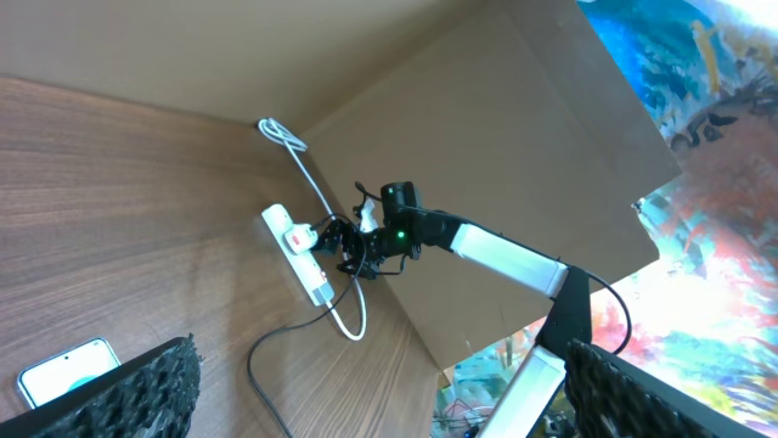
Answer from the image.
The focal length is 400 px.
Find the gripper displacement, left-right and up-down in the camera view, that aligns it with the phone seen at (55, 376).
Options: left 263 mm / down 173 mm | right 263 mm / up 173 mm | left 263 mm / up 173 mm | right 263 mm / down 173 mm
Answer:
left 263 mm / down 173 mm
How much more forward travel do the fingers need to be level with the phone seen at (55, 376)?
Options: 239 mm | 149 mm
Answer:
149 mm
